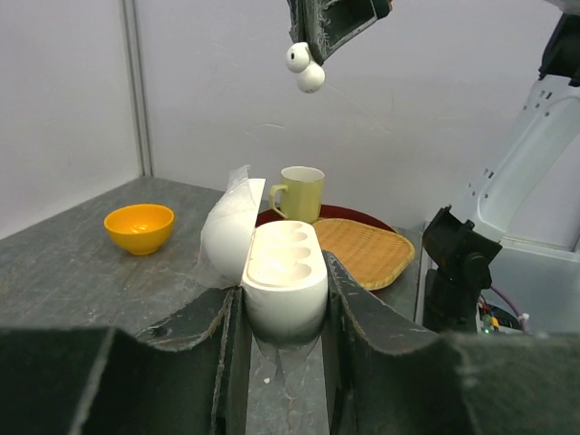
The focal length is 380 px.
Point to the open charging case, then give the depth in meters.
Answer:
(286,271), 0.106 meters

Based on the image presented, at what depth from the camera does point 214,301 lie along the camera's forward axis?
9.6 centimetres

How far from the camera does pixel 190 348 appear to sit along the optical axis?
0.06 metres

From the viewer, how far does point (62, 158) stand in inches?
30.73

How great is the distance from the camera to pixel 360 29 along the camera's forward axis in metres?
0.24

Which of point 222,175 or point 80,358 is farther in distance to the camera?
point 222,175

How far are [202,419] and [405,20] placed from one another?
0.77m

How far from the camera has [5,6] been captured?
623 millimetres

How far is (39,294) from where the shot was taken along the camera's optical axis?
1.747 feet

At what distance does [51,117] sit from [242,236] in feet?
2.64

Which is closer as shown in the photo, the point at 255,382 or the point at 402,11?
the point at 255,382

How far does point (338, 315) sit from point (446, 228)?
17.01 inches

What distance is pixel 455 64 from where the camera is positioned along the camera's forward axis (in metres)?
0.68

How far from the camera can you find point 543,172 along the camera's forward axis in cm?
41.8

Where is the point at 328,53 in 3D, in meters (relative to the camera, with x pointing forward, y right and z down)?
(0.216, 0.022, -0.095)

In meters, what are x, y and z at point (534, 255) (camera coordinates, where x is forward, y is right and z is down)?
(0.707, 0.469, 0.073)

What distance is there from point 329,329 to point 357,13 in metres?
0.22

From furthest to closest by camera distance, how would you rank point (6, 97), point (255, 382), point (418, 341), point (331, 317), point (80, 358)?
point (6, 97), point (255, 382), point (331, 317), point (418, 341), point (80, 358)
